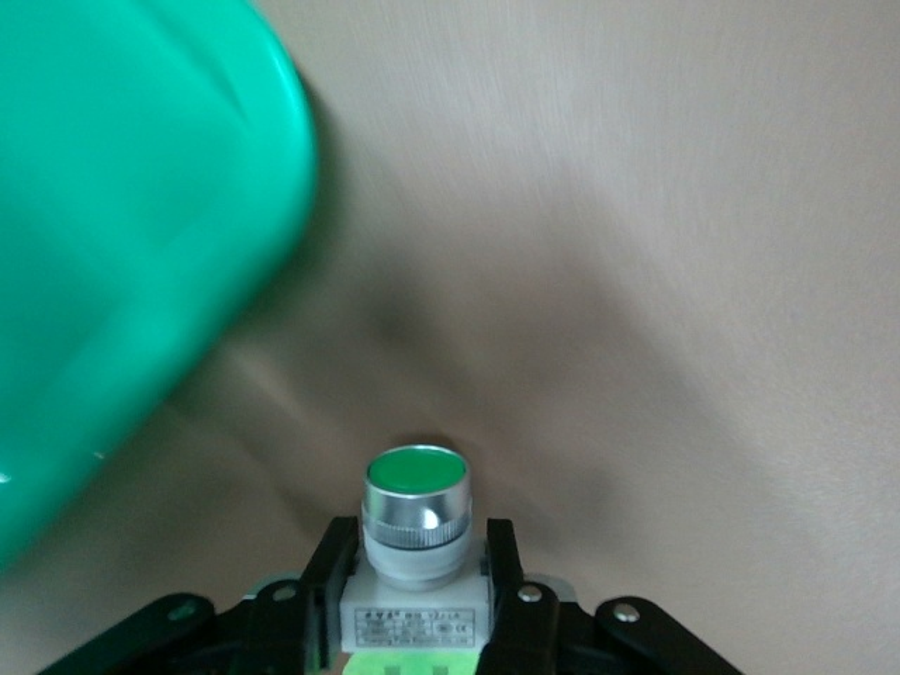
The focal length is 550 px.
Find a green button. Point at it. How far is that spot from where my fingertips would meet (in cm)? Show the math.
Where the fingertips would meet: at (420, 549), depth: about 16.4 cm
Green button: at (416, 470), depth: about 14.5 cm
Forward = object depth - fingertip depth = 14.5 - 16.4 = -1.9 cm
Right of the fingertips: about 0.0 cm
Down from the fingertips: about -2.9 cm
Straight-line distance = sqrt(forward^2 + right^2 + down^2) = sqrt((-1.9)^2 + 0.0^2 + (-2.9)^2) = 3.5 cm
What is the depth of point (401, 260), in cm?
15.9
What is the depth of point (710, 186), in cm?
14.5
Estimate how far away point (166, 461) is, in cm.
18.5
